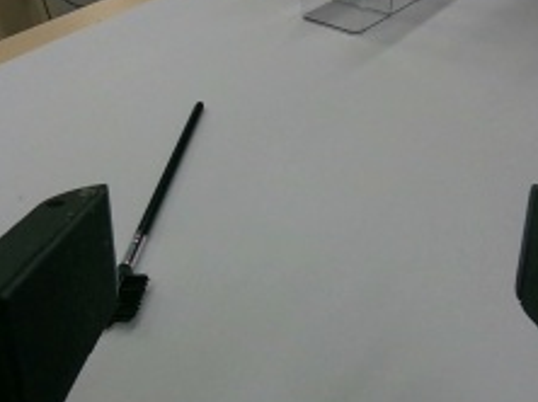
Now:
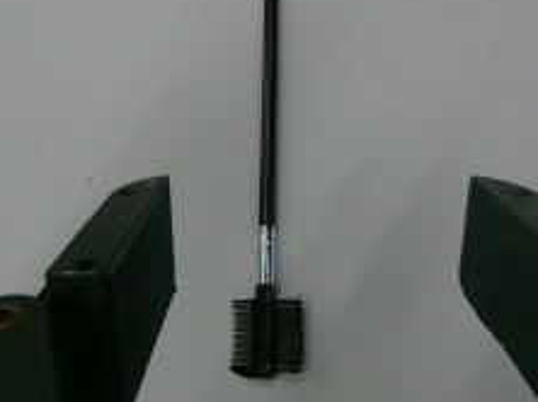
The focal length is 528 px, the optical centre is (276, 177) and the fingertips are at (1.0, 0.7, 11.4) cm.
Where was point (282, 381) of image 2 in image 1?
[113, 331]
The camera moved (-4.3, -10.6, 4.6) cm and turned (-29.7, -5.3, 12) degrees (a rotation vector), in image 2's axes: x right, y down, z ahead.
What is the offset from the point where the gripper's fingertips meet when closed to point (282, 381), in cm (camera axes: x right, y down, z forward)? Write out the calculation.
Same point in image 1: (113, 331)
Lens distortion: small
Corrected for the turn = (113, 331) rotated by (29.7, 5.3, -12) degrees = (175, 77)
Disparity in y = 77 − 381 = -304 px
Pixels from centre = 77 − 177 = -100 px
Depth = (focal length × move down − pixels from centre × move ahead) ÷ disparity = (528 × (-10.6) − (-100) × 4.6) ÷ (-304) = (-5596.8 − (-460)) ÷ (-304) = -5136.8 ÷ (-304) = 16.9 cm
Right of the camera = (x − centre x) × depth ÷ focal length = (282 − 276) × 16.9 ÷ 528 = 0.2 cm
Down from the camera = (y − centre y) × depth ÷ focal length = (381 − 177) × 16.9 ÷ 528 = 6.5 cm
Offset = (right, down, depth) − fingertips = (0.2, 6.5, 16.9) − (1.0, 0.7, 11.4) = (-0.8, 5.8, 5.5) cm
Is that point where the fingertips would close? no
